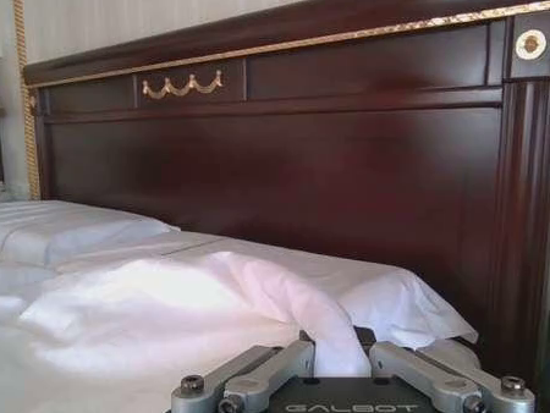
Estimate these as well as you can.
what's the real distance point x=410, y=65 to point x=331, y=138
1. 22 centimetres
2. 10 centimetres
1.

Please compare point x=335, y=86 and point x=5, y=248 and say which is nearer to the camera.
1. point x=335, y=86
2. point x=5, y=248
1.

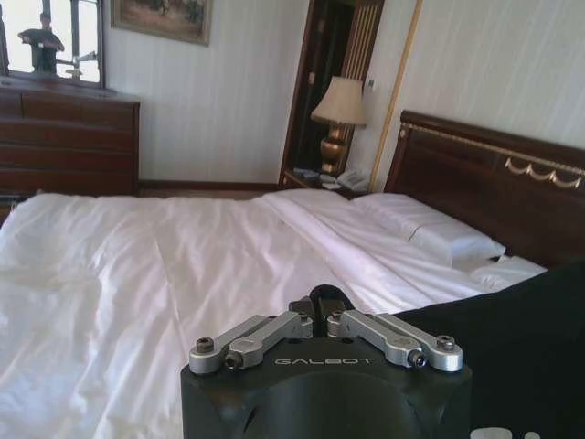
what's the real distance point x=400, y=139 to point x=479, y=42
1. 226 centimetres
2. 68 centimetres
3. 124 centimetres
2.

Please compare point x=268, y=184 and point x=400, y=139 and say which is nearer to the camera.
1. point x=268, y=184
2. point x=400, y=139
2.

